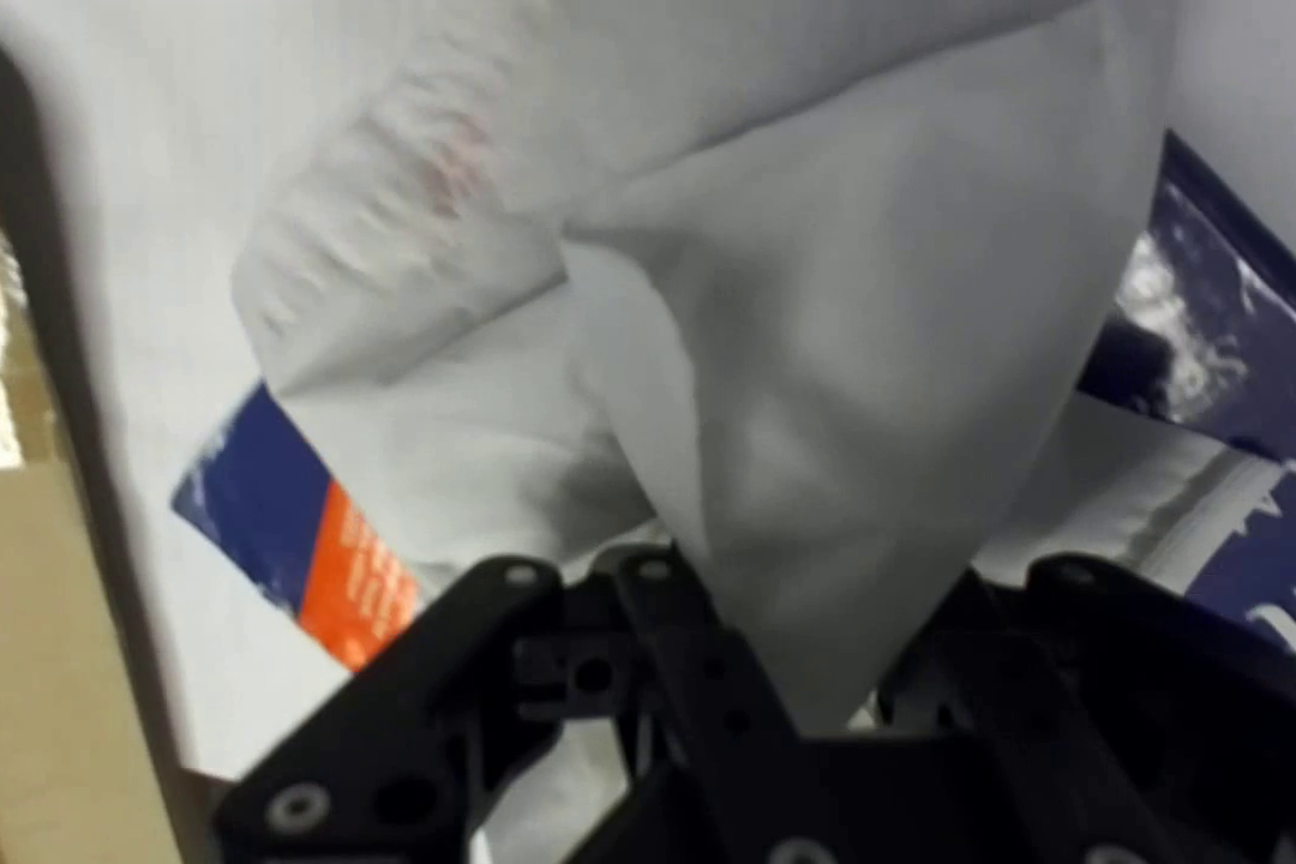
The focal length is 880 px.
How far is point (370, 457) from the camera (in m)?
0.164
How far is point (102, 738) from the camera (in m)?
0.207
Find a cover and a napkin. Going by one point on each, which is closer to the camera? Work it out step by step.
Cover: pixel (245, 486), depth ≈ 18.9 cm
Napkin: pixel (857, 300), depth ≈ 13.3 cm
Comparison: 13.3 < 18.9
Closer to the camera: napkin
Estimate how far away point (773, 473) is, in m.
0.131
